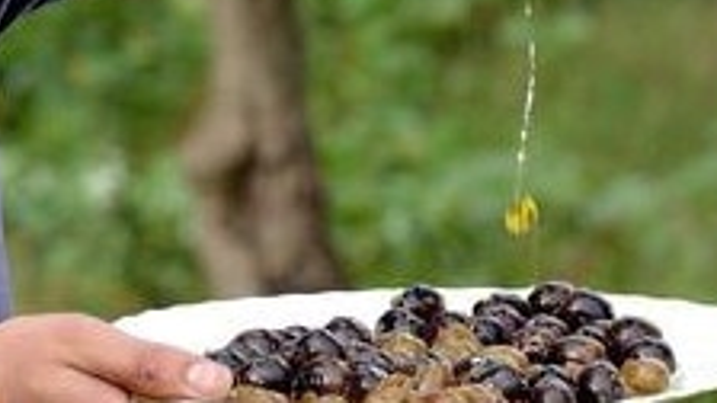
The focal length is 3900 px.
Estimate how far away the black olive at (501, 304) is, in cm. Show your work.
Edges: (474, 303), (531, 314)
True size ≈ 5.3 cm
Size in the image = √((531 − 474)² + (314 − 303)²) = 58 px
Distance from the camera = focal length × true size ÷ size in the image = 3900 × 5.3 ÷ 58 = 356.4 cm
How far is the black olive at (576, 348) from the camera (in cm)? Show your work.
Edges: (552, 352), (607, 352)
True size ≈ 4.8 cm
Size in the image = 607 − 552 = 55 px
Distance from the camera = focal length × true size ÷ size in the image = 3900 × 4.8 ÷ 55 = 340.4 cm
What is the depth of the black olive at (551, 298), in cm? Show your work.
Edges: (527, 296), (576, 296)
True size ≈ 4.5 cm
Size in the image = 576 − 527 = 49 px
Distance from the camera = focal length × true size ÷ size in the image = 3900 × 4.5 ÷ 49 = 358.2 cm
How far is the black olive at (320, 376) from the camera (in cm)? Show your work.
Edges: (297, 380), (351, 380)
True size ≈ 4.5 cm
Size in the image = 351 − 297 = 54 px
Distance from the camera = focal length × true size ÷ size in the image = 3900 × 4.5 ÷ 54 = 325.0 cm
